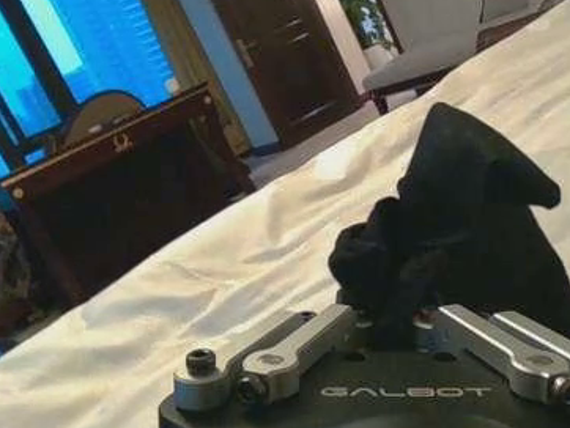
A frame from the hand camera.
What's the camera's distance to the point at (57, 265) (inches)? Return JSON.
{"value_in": 118.7}
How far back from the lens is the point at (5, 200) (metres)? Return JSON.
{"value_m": 2.966}
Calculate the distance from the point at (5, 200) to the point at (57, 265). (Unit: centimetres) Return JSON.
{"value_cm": 37.5}
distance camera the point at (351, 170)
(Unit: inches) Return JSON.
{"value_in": 31.1}
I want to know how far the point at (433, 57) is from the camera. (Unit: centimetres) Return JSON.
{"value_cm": 358.3}
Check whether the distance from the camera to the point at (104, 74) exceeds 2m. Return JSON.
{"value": true}
